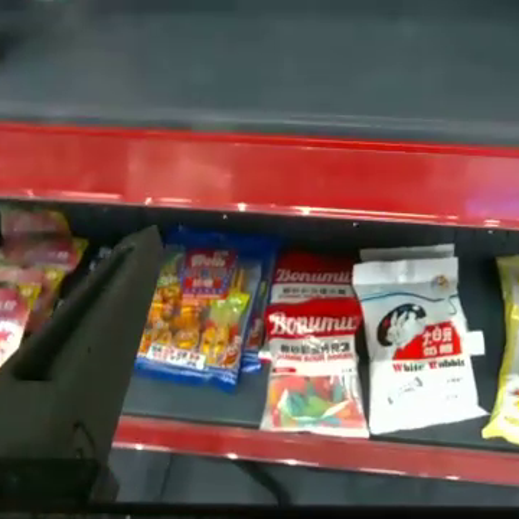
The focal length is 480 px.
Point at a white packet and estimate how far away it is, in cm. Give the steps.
Position in the image: (420, 339)
Edge pixels: (412, 260), (430, 424)
Apparent span = √((430 - 412)² + (424 - 260)²) = 165 px
Physical span ≈ 20.7 cm
Distance = focal length × physical span / apparent span = 480 × 20.7 / 165 = 60.2 cm
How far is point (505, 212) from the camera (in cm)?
24.0
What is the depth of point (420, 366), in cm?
57.2
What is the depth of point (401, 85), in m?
0.27
